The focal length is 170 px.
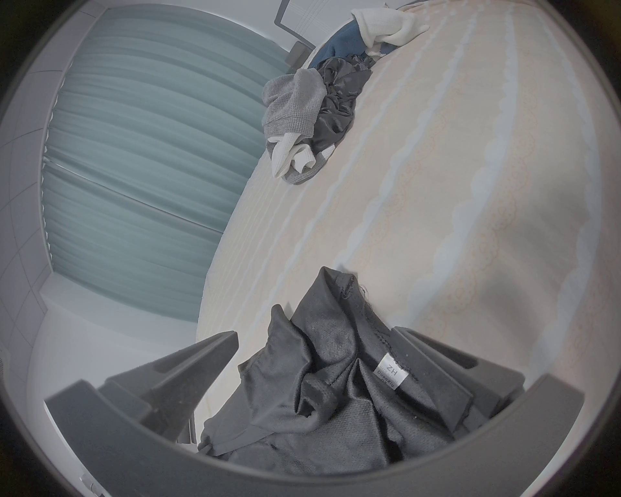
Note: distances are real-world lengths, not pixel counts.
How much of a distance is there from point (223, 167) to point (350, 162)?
1430mm

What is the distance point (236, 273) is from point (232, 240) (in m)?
0.310

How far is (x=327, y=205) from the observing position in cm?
20.1

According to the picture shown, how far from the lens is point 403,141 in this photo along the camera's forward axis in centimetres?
13.4

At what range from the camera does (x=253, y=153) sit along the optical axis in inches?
49.57

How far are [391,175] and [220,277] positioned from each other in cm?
75.6

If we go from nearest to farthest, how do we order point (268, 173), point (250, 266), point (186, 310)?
point (250, 266) < point (268, 173) < point (186, 310)

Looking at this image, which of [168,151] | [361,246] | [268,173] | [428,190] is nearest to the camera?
[428,190]

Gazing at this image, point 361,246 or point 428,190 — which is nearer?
point 428,190

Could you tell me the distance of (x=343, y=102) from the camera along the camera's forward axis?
227mm

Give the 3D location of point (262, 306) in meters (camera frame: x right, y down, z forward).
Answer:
(-0.078, 0.093, 0.257)

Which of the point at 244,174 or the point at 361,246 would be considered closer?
the point at 361,246

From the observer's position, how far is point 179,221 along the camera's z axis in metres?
1.332

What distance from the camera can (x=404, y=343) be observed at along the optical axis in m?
0.073

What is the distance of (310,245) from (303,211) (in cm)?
6.8

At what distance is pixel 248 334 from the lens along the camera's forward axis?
10.60 inches

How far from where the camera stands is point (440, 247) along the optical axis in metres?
0.089

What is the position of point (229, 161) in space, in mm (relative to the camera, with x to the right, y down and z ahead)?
(-676, -734, 1228)

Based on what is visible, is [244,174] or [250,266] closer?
[250,266]

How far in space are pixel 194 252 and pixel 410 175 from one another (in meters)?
1.948

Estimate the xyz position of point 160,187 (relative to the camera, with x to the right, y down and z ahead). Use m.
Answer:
(-1.304, -0.536, 1.102)

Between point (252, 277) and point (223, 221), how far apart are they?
140.9 centimetres

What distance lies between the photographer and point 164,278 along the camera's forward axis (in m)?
1.563
